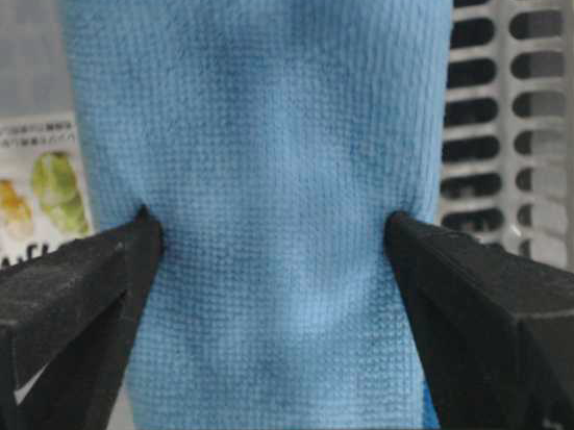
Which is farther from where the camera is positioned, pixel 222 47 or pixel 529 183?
pixel 529 183

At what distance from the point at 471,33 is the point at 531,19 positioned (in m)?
0.023

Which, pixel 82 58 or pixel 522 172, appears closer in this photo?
pixel 82 58

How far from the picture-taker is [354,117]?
157mm

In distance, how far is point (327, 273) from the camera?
0.529ft

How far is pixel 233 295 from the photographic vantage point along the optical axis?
0.161 m

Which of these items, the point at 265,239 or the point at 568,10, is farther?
the point at 568,10

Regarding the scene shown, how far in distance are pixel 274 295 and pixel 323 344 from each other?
0.056 feet

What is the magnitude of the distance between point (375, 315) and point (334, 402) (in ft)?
0.078

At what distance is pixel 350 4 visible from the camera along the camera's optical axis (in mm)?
151

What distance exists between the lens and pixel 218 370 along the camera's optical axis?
0.163m

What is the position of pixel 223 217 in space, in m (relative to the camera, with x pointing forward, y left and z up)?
(0.159, 0.015, 0.000)

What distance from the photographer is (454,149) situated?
269 mm

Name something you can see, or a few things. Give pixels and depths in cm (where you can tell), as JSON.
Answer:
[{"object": "blue cloth", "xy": [269, 114], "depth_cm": 15.6}, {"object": "printed packet", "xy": [29, 184]}]

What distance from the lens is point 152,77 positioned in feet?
0.449

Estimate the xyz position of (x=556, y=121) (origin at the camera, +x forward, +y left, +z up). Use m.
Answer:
(0.258, -0.106, 0.037)

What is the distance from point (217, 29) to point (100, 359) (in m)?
0.078

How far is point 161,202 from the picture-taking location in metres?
0.159
